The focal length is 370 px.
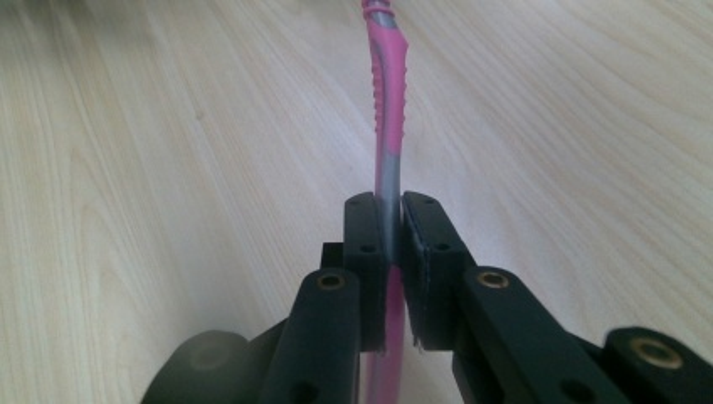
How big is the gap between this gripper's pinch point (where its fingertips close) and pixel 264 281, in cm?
9.0

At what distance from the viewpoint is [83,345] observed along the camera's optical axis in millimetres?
178

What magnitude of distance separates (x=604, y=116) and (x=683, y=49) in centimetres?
6.0

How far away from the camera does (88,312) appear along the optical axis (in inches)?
7.23

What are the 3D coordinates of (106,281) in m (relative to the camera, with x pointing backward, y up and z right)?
(-0.189, -0.042, -0.129)

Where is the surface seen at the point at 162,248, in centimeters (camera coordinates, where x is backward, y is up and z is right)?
(-19.2, -2.5, -10.2)

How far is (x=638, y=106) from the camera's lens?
0.18 meters

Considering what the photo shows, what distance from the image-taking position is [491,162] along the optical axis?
0.603 feet

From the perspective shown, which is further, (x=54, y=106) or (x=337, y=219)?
(x=54, y=106)

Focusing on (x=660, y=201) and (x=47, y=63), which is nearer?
(x=660, y=201)

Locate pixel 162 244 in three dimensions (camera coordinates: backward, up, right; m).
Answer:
(-0.192, -0.023, -0.102)

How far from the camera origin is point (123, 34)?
0.26m

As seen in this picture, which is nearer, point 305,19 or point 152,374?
point 152,374

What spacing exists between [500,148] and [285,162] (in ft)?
0.37

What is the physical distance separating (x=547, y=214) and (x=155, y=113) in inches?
9.03

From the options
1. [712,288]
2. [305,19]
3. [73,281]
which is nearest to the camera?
[712,288]

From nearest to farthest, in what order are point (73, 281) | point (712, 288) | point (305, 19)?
point (712, 288) < point (73, 281) < point (305, 19)

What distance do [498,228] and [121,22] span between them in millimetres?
289

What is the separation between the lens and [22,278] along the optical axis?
196mm

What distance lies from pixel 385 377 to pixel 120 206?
0.18 metres

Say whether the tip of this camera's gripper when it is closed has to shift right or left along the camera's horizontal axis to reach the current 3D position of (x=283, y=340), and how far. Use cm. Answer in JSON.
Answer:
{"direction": "left", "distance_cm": 2.0}

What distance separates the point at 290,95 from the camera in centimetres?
21.6

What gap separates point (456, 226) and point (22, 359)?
222mm

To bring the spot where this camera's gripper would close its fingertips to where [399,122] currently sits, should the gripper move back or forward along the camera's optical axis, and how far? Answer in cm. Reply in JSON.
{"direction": "back", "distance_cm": 2.1}

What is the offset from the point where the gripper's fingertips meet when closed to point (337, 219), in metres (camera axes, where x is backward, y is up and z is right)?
(-0.072, -0.003, -0.018)

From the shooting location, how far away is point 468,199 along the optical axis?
0.586 ft

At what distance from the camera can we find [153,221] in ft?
0.65
